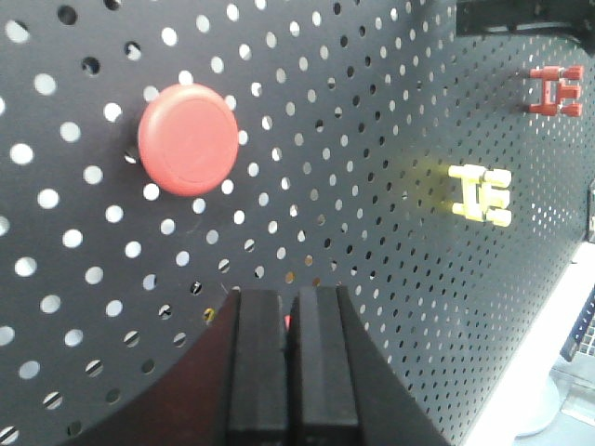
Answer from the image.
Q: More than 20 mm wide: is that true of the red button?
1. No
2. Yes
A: 2.
